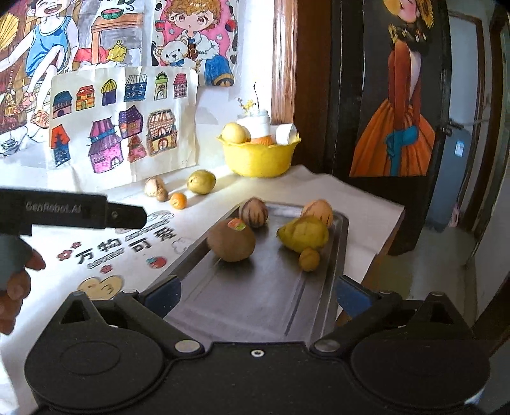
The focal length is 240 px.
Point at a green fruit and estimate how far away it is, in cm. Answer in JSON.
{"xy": [200, 182], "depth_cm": 47.2}
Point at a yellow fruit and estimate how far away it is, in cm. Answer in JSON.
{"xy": [305, 232], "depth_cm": 30.0}
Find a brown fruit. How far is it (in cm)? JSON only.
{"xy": [231, 239], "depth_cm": 29.4}
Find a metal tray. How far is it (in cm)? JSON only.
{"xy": [261, 298], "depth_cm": 25.9}
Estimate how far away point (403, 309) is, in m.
0.073
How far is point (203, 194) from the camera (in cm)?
50.1
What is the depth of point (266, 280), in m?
0.284
